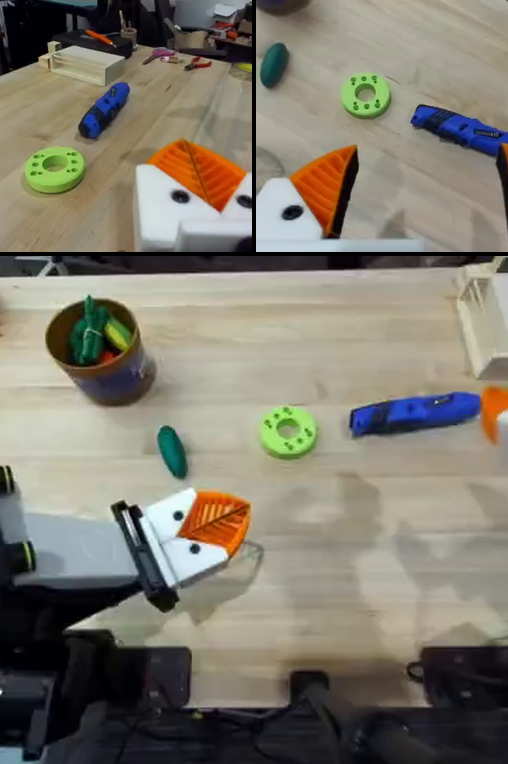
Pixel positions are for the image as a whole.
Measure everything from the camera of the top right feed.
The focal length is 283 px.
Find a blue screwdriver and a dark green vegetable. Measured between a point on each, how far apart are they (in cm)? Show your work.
Blue screwdriver: at (469, 132), depth: about 47.9 cm
Dark green vegetable: at (273, 63), depth: about 51.1 cm
Gap across the image: about 37.1 cm
Depth gap = 51.1 - 47.9 = 3.2 cm
Straight-line distance = sqrt(gap across the image^2 + depth gap^2) = sqrt(37.1^2 + 3.2^2) = 37.2 cm
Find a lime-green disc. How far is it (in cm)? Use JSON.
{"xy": [366, 95], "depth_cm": 53.0}
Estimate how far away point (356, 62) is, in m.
0.559
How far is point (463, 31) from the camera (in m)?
0.608
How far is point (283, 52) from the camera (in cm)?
53.0
